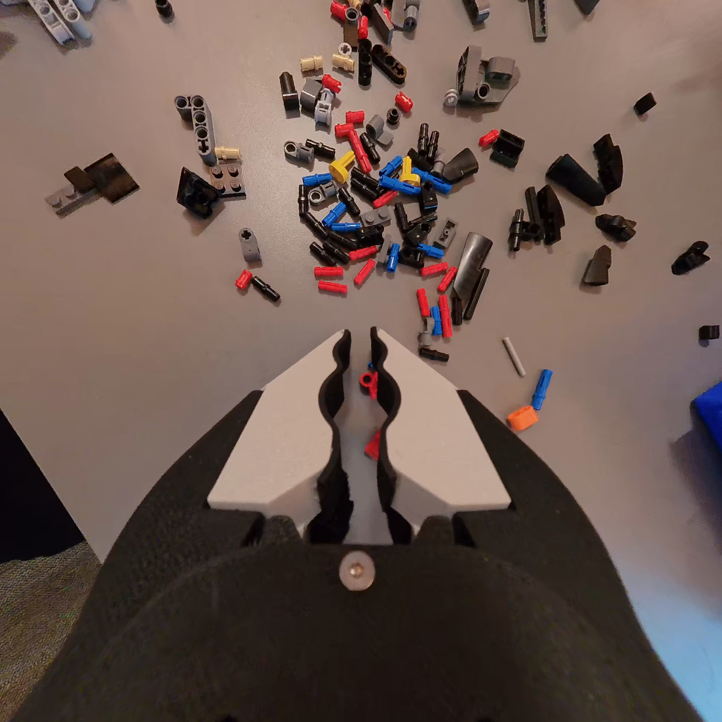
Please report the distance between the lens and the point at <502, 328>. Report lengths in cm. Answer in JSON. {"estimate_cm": 17.7}
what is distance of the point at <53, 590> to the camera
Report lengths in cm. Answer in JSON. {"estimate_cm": 81.9}
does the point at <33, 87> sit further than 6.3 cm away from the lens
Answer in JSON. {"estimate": true}
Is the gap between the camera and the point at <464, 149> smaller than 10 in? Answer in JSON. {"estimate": true}
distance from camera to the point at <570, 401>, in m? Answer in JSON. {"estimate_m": 0.179}
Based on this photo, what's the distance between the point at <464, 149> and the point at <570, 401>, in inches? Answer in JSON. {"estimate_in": 6.2}
